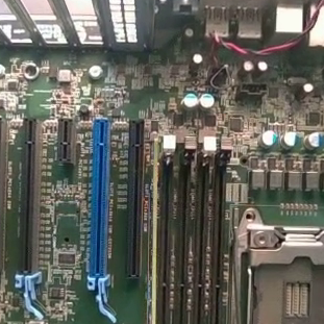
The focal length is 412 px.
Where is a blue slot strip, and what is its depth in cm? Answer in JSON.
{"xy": [99, 207], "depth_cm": 23.7}
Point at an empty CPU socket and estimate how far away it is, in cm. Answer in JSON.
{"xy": [298, 296], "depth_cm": 24.0}
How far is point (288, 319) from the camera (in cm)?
23.9
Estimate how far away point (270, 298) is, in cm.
24.0
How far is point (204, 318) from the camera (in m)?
0.240
